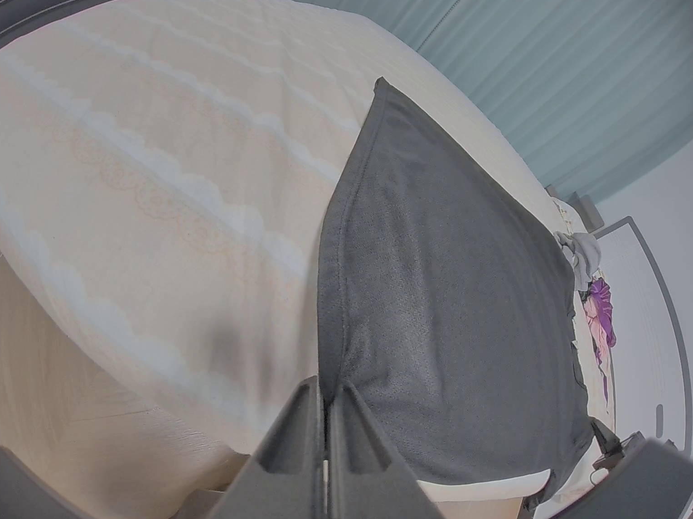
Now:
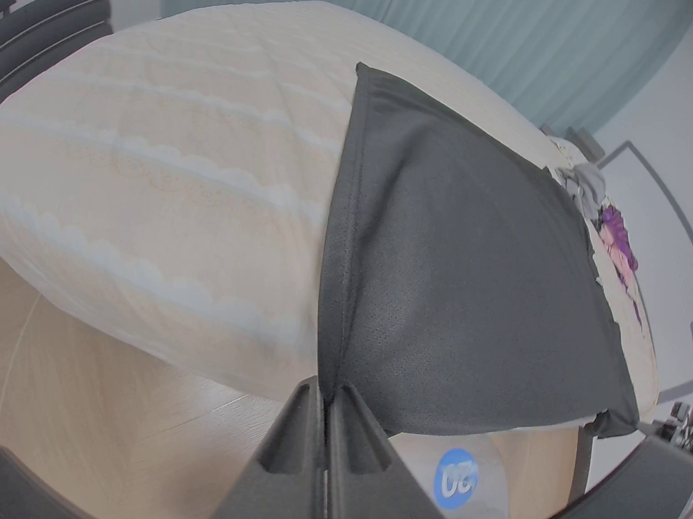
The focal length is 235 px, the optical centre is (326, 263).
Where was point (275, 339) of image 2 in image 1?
[197, 395]
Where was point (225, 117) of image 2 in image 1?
[210, 111]
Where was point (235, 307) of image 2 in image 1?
[157, 349]
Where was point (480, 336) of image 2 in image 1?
[440, 421]
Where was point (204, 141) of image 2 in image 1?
[176, 135]
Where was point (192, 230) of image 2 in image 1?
[128, 244]
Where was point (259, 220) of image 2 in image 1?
[208, 247]
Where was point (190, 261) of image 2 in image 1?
[117, 282]
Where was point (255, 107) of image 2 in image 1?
[250, 106]
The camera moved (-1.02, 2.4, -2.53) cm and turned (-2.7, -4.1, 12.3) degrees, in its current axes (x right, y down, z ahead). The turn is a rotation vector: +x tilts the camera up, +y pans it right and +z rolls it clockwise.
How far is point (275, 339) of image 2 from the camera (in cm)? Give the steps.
Same point in image 1: (197, 395)
Lens distortion: too large to triangulate
Estimated depth ≈ 11.8 cm
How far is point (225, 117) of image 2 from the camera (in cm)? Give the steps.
Same point in image 1: (210, 111)
Lens distortion: too large to triangulate
Estimated depth ≈ 16.1 cm
